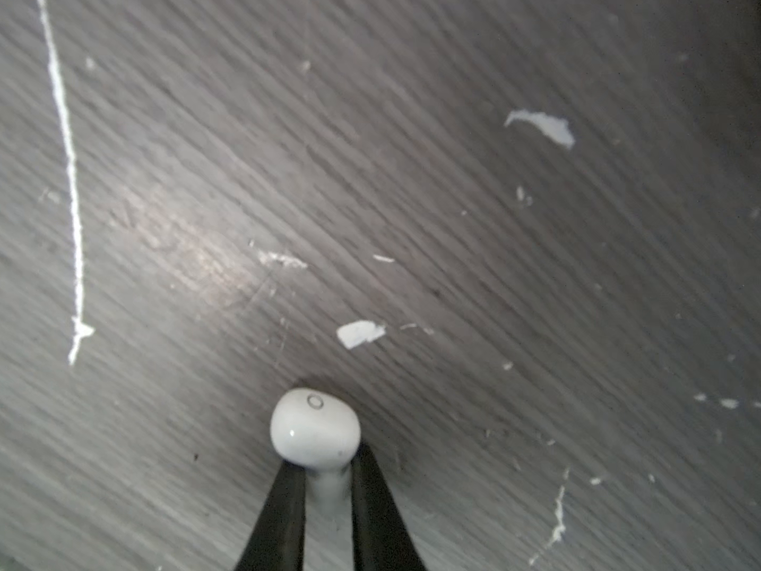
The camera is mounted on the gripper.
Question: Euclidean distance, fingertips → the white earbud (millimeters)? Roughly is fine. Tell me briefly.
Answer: Distance from the claw tips to the white earbud is estimated at 17 mm.

